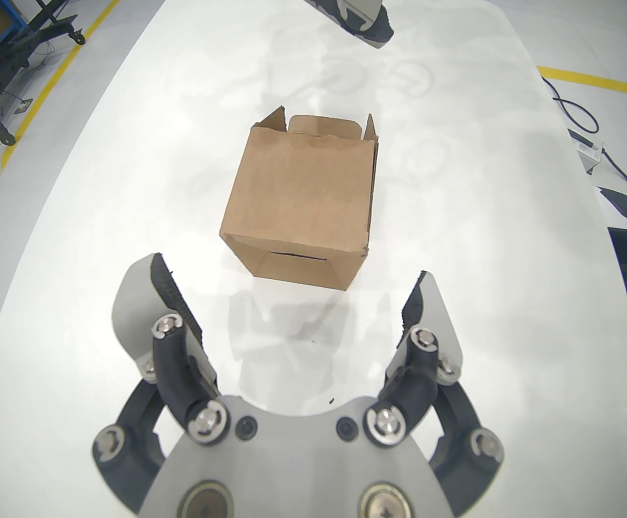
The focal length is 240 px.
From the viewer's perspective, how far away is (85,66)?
1389mm

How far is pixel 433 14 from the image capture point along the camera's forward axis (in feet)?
1.085

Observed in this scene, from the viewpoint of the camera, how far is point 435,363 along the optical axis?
7.6 cm

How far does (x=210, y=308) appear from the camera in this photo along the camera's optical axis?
19.4cm

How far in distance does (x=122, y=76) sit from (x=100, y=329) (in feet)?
1.140

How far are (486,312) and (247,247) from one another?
196mm

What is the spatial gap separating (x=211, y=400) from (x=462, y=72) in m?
0.432

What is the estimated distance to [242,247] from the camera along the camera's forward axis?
145mm

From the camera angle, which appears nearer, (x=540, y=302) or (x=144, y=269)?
(x=144, y=269)

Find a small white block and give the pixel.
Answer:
(591, 152)

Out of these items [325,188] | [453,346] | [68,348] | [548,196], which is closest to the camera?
[453,346]

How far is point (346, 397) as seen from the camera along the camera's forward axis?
0.168m

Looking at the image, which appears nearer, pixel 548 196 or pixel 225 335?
pixel 225 335

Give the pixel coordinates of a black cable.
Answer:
[574,104]

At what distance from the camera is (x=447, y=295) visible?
0.627 ft

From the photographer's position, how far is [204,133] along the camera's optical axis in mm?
260

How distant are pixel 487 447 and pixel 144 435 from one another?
102 mm

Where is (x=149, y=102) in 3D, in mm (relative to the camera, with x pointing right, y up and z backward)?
(-191, 203, -283)

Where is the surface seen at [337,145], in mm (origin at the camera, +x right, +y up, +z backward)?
(23, 72, -143)
